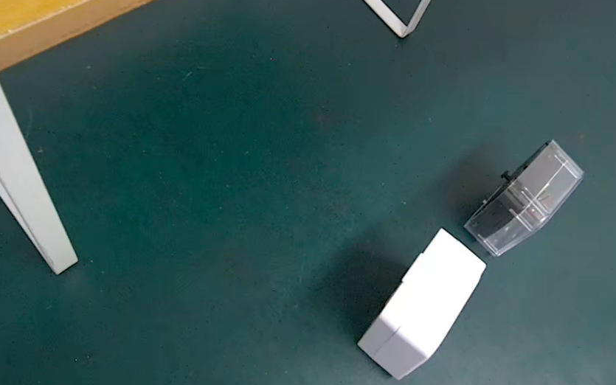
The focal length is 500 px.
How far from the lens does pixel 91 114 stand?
302 mm

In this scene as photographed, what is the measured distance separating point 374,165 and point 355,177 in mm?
17

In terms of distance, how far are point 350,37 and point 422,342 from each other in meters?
0.223

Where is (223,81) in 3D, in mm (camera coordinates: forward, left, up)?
(331, 55, 69)

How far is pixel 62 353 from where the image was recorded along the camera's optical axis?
25.2cm

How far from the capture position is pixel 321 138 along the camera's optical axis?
0.332 m

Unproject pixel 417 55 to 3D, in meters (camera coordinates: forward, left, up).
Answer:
(0.379, -0.086, 0.100)

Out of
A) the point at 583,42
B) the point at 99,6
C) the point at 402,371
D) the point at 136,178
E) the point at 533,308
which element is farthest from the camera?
the point at 583,42

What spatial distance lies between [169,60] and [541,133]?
28.0 centimetres

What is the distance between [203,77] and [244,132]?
45 mm

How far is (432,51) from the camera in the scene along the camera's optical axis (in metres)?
0.383

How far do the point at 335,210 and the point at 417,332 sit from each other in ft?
0.328

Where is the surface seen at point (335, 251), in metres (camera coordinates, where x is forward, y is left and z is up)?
(0.304, -0.018, -0.033)

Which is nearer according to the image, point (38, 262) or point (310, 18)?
point (38, 262)

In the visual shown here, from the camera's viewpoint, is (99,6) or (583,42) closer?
(99,6)

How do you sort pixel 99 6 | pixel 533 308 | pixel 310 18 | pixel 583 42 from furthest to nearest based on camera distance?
pixel 583 42 > pixel 310 18 > pixel 533 308 > pixel 99 6

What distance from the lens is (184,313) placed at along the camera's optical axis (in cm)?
27.1

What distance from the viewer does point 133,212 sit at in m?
0.286

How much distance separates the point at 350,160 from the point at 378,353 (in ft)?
0.391

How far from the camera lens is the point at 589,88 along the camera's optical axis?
1.342ft

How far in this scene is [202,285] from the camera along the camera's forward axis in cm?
27.9

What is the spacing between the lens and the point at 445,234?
0.848ft

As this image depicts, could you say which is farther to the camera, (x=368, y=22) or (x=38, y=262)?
(x=368, y=22)
